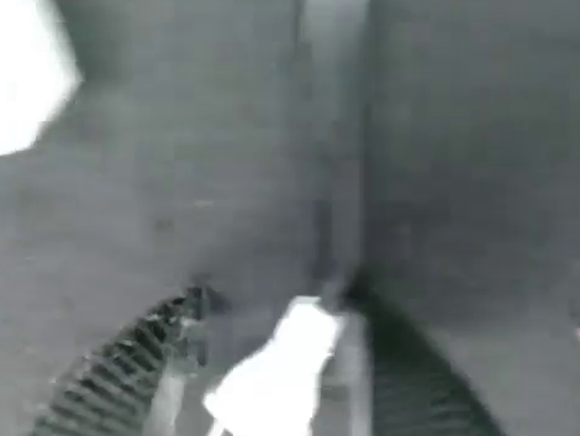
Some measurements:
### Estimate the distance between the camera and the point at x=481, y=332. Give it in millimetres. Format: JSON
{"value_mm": 117}

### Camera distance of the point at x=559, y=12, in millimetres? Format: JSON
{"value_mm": 73}

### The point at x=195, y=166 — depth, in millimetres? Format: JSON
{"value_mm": 92}

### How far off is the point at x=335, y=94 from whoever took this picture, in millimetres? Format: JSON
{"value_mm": 82}

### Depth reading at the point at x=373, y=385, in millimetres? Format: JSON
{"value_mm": 96}

